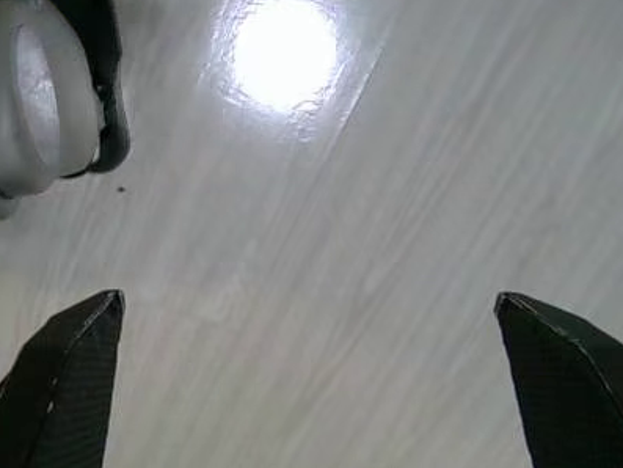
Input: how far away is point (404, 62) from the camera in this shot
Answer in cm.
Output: 59.7
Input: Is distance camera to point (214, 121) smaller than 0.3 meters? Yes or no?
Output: no
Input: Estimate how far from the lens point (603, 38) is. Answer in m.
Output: 0.617
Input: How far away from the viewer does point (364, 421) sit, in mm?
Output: 732
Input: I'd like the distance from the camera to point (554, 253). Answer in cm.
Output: 68.9
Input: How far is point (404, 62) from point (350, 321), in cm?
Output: 27.2
